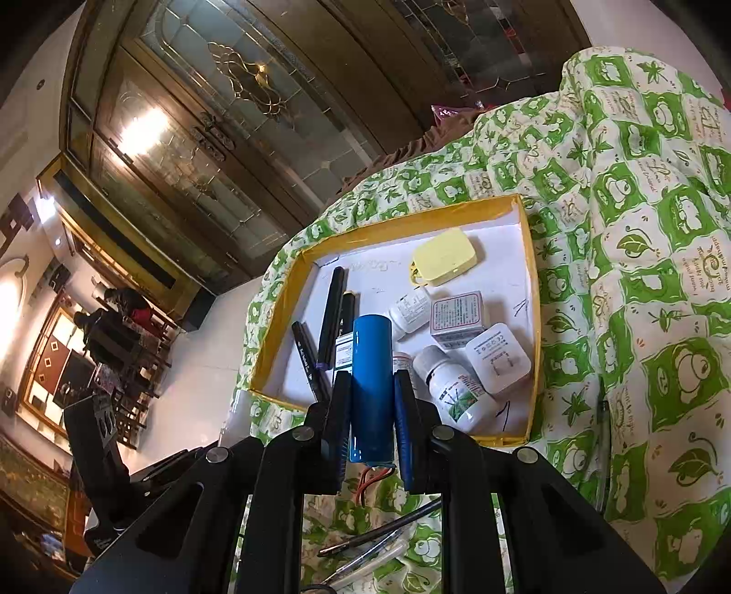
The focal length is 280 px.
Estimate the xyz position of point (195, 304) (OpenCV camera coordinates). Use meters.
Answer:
(-1.712, -0.050, 2.428)

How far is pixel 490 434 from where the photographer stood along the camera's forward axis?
0.182 m

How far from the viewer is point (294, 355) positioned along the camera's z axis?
0.363m

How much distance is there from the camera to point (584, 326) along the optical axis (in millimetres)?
175

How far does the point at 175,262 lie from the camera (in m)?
2.252

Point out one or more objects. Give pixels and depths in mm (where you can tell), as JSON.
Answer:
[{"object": "tray", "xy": [532, 320]}, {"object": "blue battery pack", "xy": [373, 384], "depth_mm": 101}, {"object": "white plug adapter", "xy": [498, 361], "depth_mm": 190}]

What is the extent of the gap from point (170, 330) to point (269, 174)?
2804mm

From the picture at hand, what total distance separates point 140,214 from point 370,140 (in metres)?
2.108

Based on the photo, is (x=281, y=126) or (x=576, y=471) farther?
(x=281, y=126)

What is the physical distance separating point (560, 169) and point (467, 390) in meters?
0.224

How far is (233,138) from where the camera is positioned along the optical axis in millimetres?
1087

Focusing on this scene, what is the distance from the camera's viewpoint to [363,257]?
14.90 inches

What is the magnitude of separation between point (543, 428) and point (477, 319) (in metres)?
0.100

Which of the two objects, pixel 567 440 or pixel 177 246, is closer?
pixel 567 440

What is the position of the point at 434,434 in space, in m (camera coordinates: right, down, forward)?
(0.019, 0.036, 0.073)

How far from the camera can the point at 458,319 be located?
217 millimetres

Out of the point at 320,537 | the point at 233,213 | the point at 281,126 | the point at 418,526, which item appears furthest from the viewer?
the point at 233,213

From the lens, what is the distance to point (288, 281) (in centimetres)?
38.9
